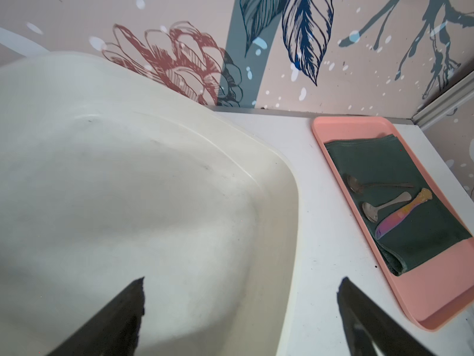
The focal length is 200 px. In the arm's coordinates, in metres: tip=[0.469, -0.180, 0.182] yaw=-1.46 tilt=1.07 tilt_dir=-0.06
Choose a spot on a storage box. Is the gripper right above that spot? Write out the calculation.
Storage box: pixel (114, 147)
Spot straight below the gripper: (198, 302)
Offset right in the picture ≈ -0.139 m
Offset up in the picture ≈ 0.176 m
Picture right, in the arm's axes = (cos(yaw), sin(yaw)) = (cos(-1.46), sin(-1.46)) = (0.111, -0.994)
Picture up, in the arm's axes = (-sin(yaw), cos(yaw)) = (0.994, 0.111)
Move = offset right · picture right + offset up · picture up = -0.139 · (0.111, -0.994) + 0.176 · (0.994, 0.111) = (0.160, 0.158) m
Target = tip + move = (0.469, -0.180) + (0.160, 0.158) = (0.629, -0.022) m
Distance to move = √(0.160² + 0.158²) = 0.225 m
Lined up (within 0.02 m)? 0.225 ≥ 0.02, so no
